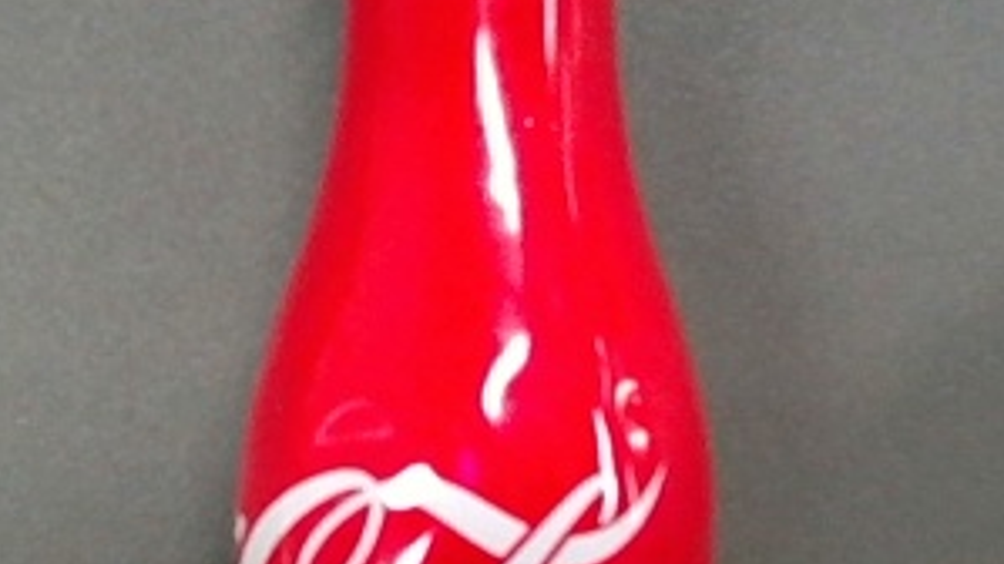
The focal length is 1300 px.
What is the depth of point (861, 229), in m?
0.17
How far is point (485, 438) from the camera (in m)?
0.12
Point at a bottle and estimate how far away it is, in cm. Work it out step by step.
Location: (475, 481)
Edge pixels: (250, 431), (703, 431)
Apparent size = 703 - 250 = 453 px
Real size ≈ 4.5 cm
Depth = focal length × real size / apparent size = 1300 × 4.5 / 453 = 12.9 cm
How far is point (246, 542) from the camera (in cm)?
12.9
